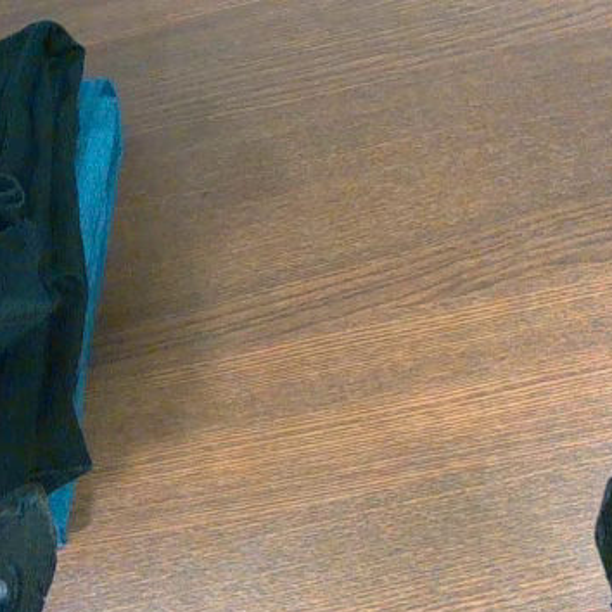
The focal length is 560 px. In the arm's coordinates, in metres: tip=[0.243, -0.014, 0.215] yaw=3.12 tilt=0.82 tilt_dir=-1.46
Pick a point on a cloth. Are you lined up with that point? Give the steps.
Cloth: pixel (99, 113)
Where the gripper would land, going straight down: (384, 516)
Offset right in the image ≈ -0.184 m
Offset up in the image ≈ 0.255 m
Image right, in the arm's axes = (cos(yaw), sin(yaw)) = (cos(3.12), sin(3.12)) = (-1.000, 0.022)
Image up, in the arm's axes = (-sin(yaw), cos(yaw)) = (-0.022, -1.000)
Move = offset right × image right + offset up × image up = -0.184 × (-1.000, 0.022) + 0.255 × (-0.022, -1.000) = (0.178, -0.259) m
New position = tip + move = (0.243, -0.014) + (0.178, -0.259) = (0.421, -0.273) m
Length of the move = √(0.178² + (-0.259)²) = 0.314 m
Lined up (within 0.02 m)? 0.314 ≥ 0.02, so no
